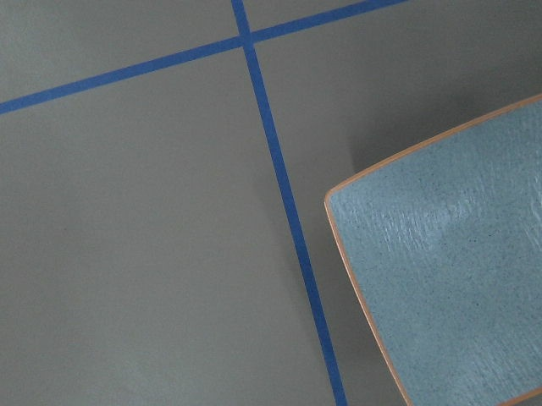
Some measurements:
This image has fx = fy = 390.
Q1. Need depth of the spot at pixel (218,69) from the camera.
A1. About 14.1 inches.

Q2. What's the as-the-crow-flies distance from the spot at pixel (474,329) to the spot at pixel (218,69)?
A2. About 12.3 inches.

Q3. Distance between the spot at pixel (316,163) and the spot at pixel (61,41) please
A3. About 10.2 inches.

Q4. Estimate the camera's range to the spot at pixel (316,163).
A4. About 14.2 inches.

Q5. Can you tell how far the spot at pixel (61,41) is from the camera?
A5. About 14.2 inches.

